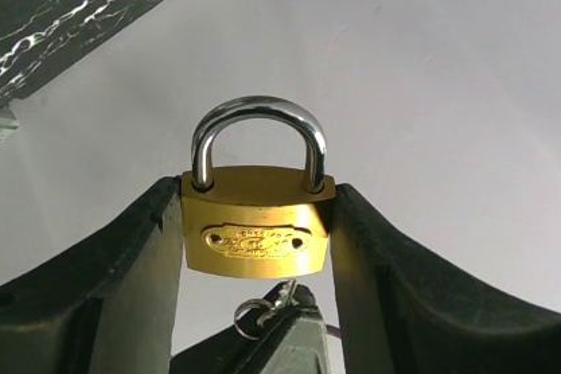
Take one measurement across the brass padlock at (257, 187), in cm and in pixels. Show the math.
True size ~ 4.4 cm
Opposite edges: (257, 97), (257, 277)
Size in pixels = 277 - 97 = 180 px
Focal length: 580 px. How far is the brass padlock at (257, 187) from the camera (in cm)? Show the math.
Distance = focal length * true size / size in pixels = 580 * 4.4 / 180 = 14.2 cm
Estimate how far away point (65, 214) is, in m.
0.710
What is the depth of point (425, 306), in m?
0.071
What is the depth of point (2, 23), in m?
0.508
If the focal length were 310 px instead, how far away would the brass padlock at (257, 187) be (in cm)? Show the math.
Distance = focal length * true size / size in pixels = 310 * 4.4 / 180 = 7.6 cm
